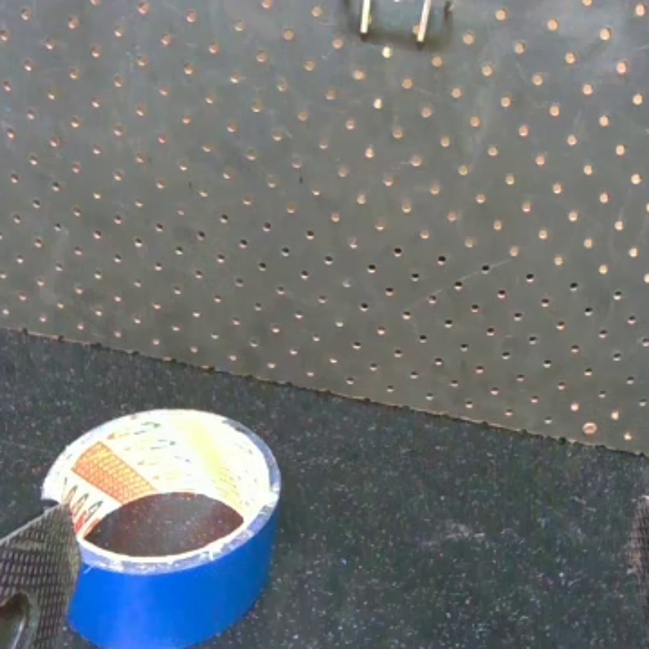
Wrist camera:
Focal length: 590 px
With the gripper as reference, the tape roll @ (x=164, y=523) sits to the left.
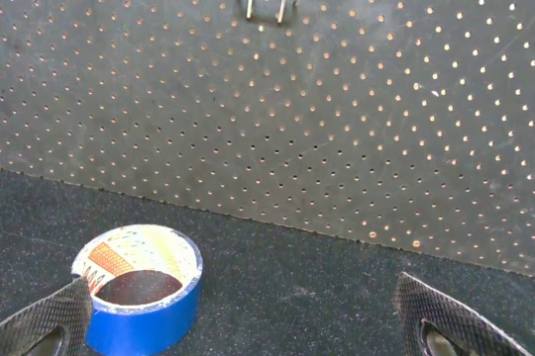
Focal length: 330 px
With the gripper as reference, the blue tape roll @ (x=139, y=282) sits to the left.
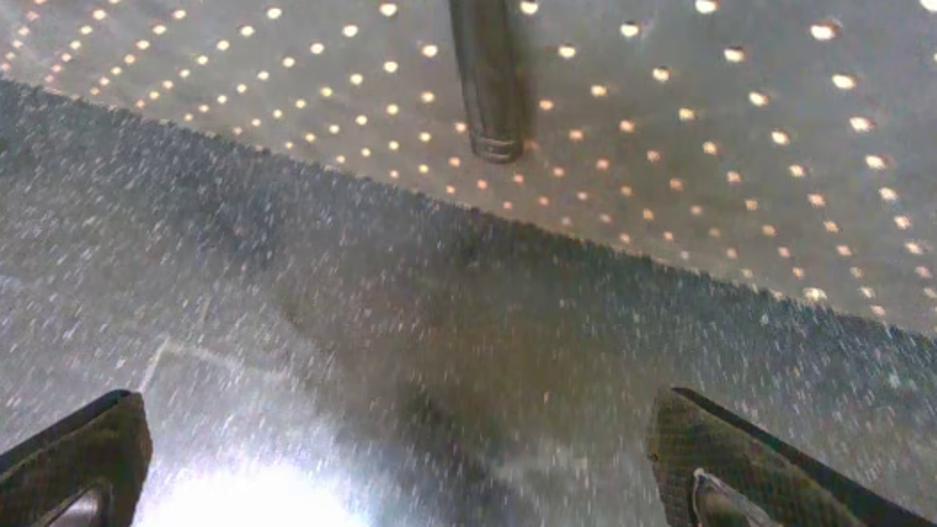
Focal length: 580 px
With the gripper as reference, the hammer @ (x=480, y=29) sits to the right.
